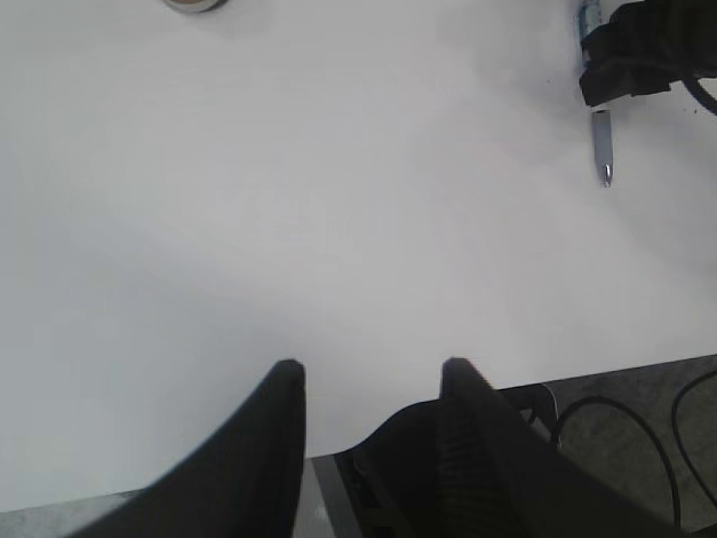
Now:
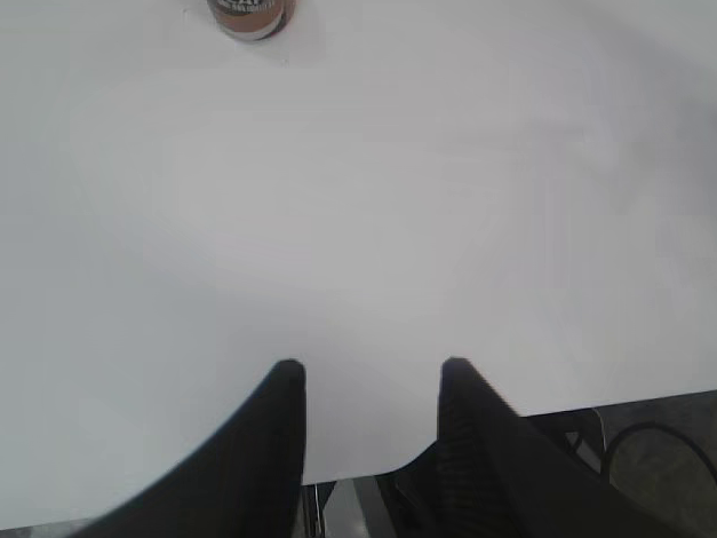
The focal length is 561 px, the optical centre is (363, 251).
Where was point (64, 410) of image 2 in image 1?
[0, 398]
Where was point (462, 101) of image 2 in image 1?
[411, 79]
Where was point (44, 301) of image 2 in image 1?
out of view
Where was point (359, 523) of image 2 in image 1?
[317, 504]
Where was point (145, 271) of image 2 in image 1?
[84, 254]
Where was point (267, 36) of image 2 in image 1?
[210, 8]
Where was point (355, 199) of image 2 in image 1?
[303, 179]
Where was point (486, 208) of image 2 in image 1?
[436, 188]
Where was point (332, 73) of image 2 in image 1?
[278, 49]
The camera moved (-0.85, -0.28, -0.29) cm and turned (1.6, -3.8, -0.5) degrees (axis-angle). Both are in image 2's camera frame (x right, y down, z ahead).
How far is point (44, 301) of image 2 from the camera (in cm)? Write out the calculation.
In image 1: out of view, so can't triangulate
Estimated depth ~ 35.9 cm
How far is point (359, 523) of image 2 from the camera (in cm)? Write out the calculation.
In image 1: (317, 504)
Lens distortion: small
Without the rotation = (317, 504) rotated by (-1.6, 3.8, 0.5) degrees = (352, 522)
Disparity in x = 352 - 359 = -7 px, too small to triangulate
Estimated depth ~ 80.8 cm
